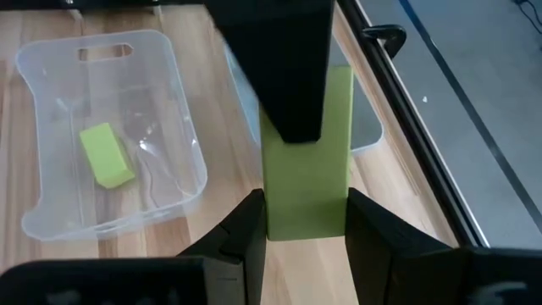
camera-nearest of point 480,240 and point 334,99	point 334,99
camera-nearest of point 113,171 and the lime green bar at 306,161	lime green bar at 306,161
camera-nearest of point 255,192 and point 238,178	point 255,192
